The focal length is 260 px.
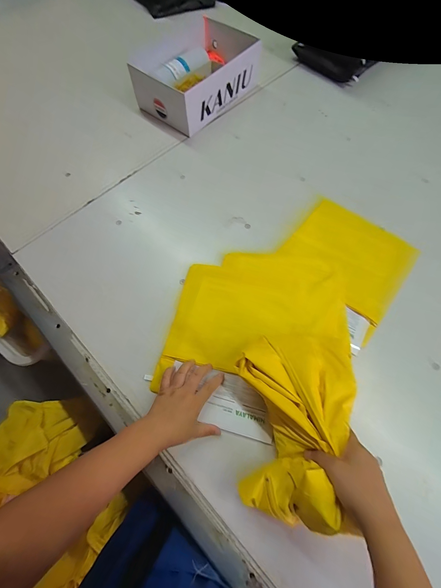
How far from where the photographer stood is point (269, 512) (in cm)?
35.9

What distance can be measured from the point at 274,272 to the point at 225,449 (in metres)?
0.362

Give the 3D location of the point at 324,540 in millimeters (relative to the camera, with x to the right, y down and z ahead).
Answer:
(159, 377, 402)

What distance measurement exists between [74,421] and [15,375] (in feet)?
2.545

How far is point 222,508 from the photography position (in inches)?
16.86

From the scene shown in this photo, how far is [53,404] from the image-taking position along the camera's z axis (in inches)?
35.57

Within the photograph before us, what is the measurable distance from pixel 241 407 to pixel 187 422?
106 mm

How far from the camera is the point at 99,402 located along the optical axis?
494mm

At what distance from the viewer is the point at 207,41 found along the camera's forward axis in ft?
3.137

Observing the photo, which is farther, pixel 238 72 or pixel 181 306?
pixel 238 72

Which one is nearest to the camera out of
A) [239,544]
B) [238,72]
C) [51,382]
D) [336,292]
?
[239,544]

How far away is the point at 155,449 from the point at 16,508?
166 mm

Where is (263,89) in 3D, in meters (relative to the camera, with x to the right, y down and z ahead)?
(0.144, -0.688, 0.886)

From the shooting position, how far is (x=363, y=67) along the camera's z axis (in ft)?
2.919

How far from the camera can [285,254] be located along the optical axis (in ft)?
2.003

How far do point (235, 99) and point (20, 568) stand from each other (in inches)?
44.22

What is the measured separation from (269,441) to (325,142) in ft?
2.663

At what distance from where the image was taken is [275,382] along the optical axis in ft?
1.371

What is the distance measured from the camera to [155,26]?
122.5 cm

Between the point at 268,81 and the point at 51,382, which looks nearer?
the point at 268,81

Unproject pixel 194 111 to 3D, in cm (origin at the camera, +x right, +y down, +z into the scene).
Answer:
(-7.7, -53.2, 76.7)

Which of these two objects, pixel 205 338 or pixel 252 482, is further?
pixel 205 338

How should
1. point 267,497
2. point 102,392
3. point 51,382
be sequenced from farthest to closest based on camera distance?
point 51,382, point 102,392, point 267,497
